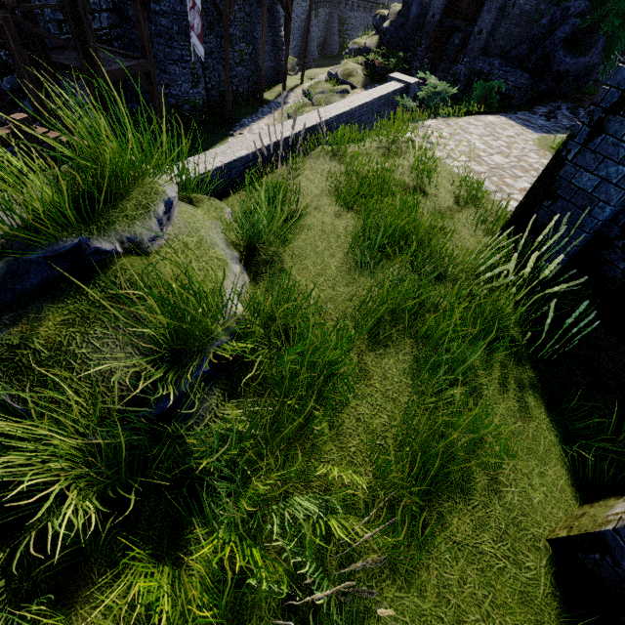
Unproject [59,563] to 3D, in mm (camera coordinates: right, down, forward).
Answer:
(-1467, 1456, 1810)

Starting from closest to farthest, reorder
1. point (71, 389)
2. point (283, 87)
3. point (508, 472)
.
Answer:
point (71, 389)
point (508, 472)
point (283, 87)

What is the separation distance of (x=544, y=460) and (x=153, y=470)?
3118mm

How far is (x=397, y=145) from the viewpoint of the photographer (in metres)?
7.25

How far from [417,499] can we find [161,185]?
133 inches

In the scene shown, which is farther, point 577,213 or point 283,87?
point 283,87

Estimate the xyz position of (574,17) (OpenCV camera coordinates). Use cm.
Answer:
(1072, -1208, 1278)

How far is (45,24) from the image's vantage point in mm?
12344

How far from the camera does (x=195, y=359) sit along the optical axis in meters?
2.41

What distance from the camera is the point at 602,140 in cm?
359

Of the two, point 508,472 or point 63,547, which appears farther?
point 508,472

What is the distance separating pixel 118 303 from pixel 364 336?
226 centimetres

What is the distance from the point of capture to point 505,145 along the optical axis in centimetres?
862

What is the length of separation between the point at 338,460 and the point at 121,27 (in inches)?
874

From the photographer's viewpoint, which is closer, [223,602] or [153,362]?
[223,602]

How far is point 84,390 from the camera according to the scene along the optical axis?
7.15 ft

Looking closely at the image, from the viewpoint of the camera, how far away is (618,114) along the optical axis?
3.42 metres

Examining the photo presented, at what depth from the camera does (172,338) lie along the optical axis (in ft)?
7.97

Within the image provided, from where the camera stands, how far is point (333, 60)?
4150 centimetres

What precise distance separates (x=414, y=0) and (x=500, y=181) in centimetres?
2000

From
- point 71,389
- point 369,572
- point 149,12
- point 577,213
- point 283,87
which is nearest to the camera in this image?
point 369,572

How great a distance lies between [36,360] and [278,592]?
2.20 meters

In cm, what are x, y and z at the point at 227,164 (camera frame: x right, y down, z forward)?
(-150, -260, 548)
